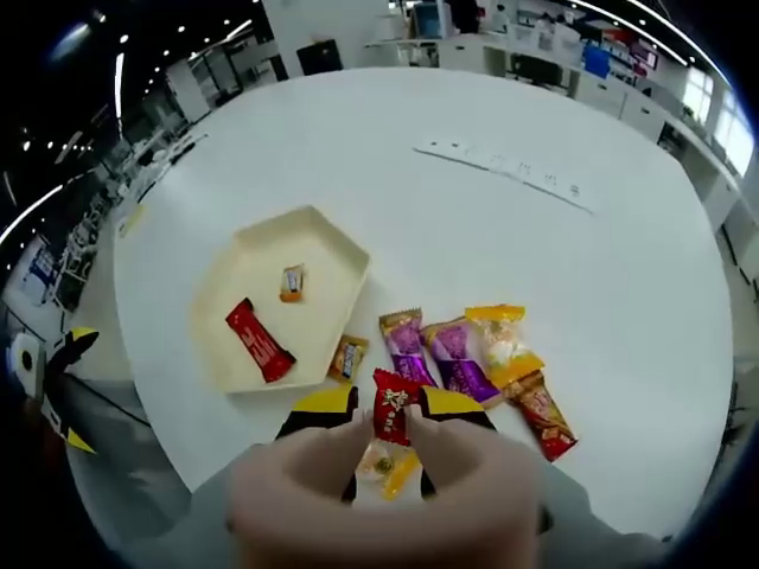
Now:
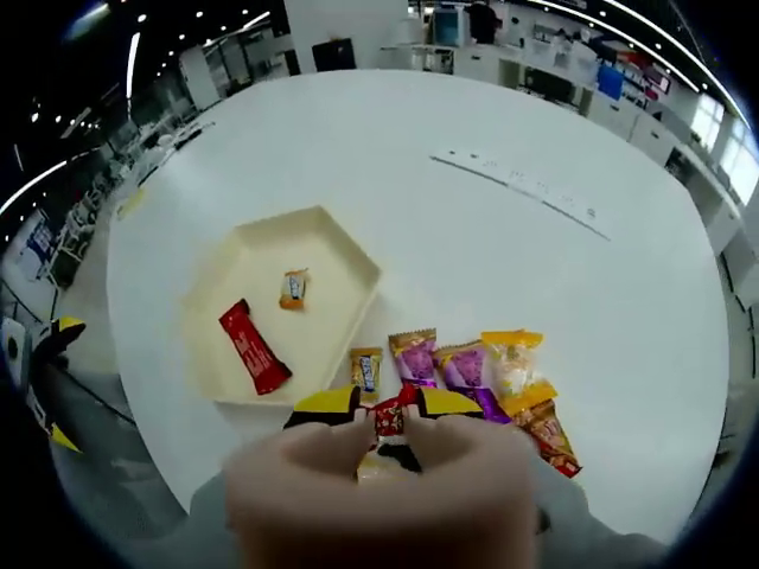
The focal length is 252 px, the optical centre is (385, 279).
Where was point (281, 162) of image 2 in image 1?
[274, 168]
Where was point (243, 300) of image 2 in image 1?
[246, 299]
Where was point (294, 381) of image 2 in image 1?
[298, 366]
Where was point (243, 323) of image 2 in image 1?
[248, 319]
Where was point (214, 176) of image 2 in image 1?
[211, 186]
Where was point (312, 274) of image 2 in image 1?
[308, 268]
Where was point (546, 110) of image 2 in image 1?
[529, 94]
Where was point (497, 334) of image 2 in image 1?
[480, 310]
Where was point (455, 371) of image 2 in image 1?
[440, 345]
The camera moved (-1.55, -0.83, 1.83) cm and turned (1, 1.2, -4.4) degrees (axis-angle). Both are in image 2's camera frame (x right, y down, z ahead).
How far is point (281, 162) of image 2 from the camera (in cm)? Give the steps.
Match in image 1: (274, 168)
Lens distortion: too large to triangulate
Depth by eye ≈ 38.2 cm
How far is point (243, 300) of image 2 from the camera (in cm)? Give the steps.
Match in image 1: (246, 299)
Lens distortion: too large to triangulate
Depth by eye ≈ 22.2 cm
